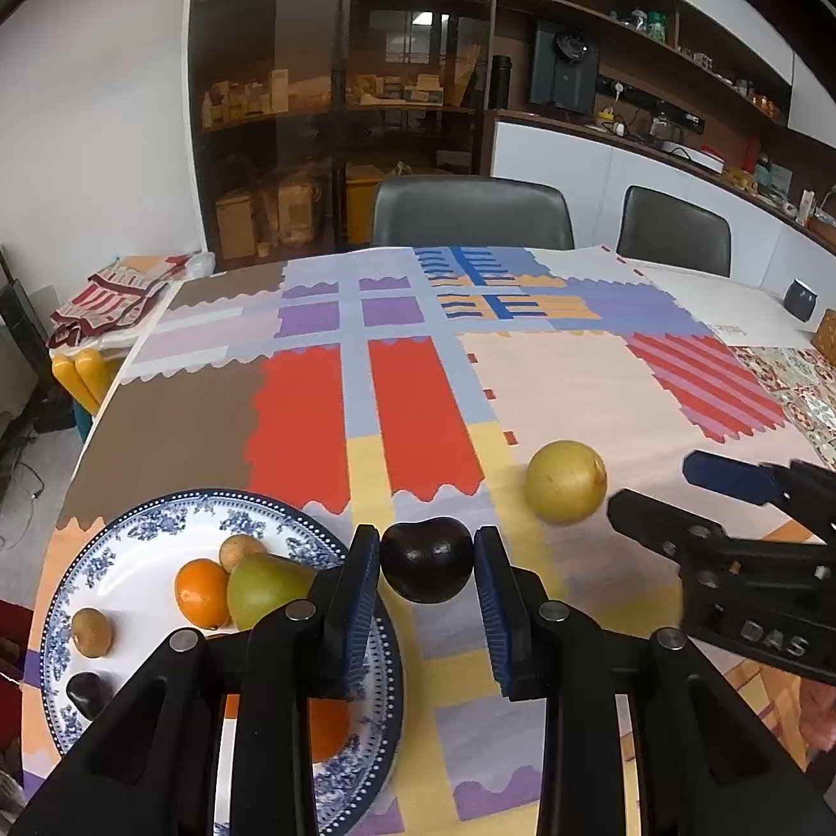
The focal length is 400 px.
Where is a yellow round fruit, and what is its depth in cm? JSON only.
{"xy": [564, 481], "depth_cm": 20.6}
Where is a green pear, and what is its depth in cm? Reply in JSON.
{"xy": [264, 589], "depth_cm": 14.7}
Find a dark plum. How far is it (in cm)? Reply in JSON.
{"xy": [426, 558], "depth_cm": 11.3}
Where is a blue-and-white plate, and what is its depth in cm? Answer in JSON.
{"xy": [110, 554], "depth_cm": 17.9}
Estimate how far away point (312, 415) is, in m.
0.288
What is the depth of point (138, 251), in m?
1.114
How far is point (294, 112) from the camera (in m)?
0.778
